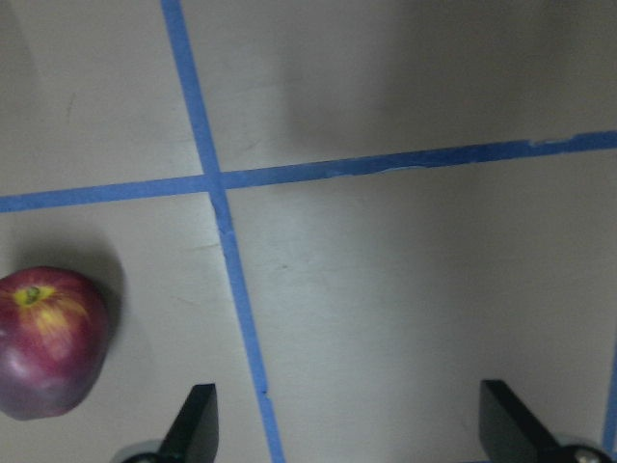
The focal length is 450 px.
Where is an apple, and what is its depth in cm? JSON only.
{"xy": [54, 320], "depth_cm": 23.4}
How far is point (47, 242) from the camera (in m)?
0.275
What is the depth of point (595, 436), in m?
0.317
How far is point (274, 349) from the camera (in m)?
0.299
